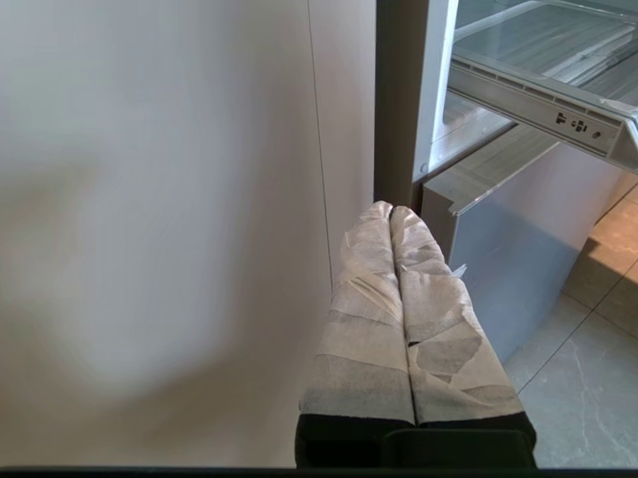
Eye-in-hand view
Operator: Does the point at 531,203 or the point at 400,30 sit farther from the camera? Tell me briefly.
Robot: Looks like the point at 531,203.
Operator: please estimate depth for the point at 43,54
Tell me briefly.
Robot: Looks like 21.1 centimeters.
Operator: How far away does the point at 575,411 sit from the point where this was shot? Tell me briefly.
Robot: Somewhere near 101.3 centimeters.
